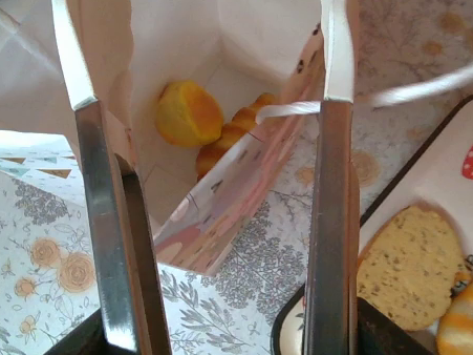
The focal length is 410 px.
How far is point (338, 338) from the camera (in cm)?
7.4
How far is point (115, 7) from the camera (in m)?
0.10
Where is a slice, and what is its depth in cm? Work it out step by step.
Pixel: (409, 268)
Edges: (375, 235), (453, 293)
Size in the image = sqrt((453 - 375)**2 + (293 - 235)**2) = 97 px
Physical size ~ 8.2 cm
Depth = focal length * physical size / size in the image = 410 * 8.2 / 97 = 34.7 cm
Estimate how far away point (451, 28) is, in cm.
45.0
